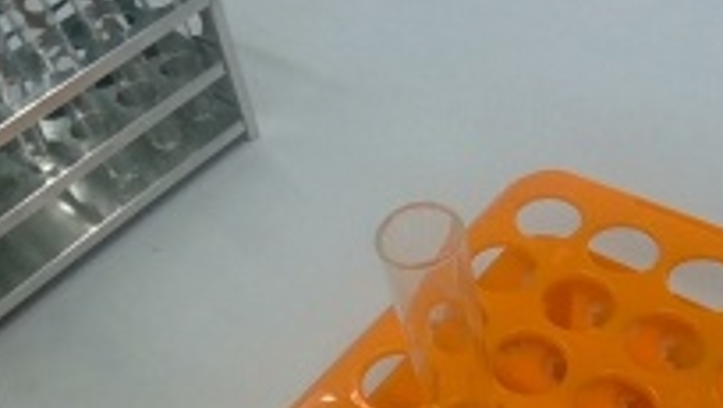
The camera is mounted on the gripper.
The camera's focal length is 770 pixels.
Does the point at <508, 108> appear closer to the camera than the single tilted tube at pixel <437, 313> in this picture?
[A] No
[B] Yes
[A]
What is the true 3D distance from the point at <611, 278> to the point at <430, 313>?
[A] 0.04 m
[B] 0.08 m
[C] 0.06 m
[D] 0.03 m
[B]
I need to know: is the point at <253, 172> nearer the camera than the point at <430, 313> is?
[A] No
[B] Yes
[A]
What's the depth to the point at <324, 136>?
[A] 0.93 m
[B] 0.56 m
[C] 0.34 m
[D] 1.54 m
[C]
What's the camera's distance to the point at <689, 267>?
[A] 0.25 m
[B] 0.38 m
[A]
Can you tell if the point at <611, 278> is more than 0.14 m away from the camera?
[A] No
[B] Yes
[B]
What depth does the camera see the point at <586, 406> at?
[A] 0.12 m
[B] 0.08 m
[C] 0.18 m
[C]
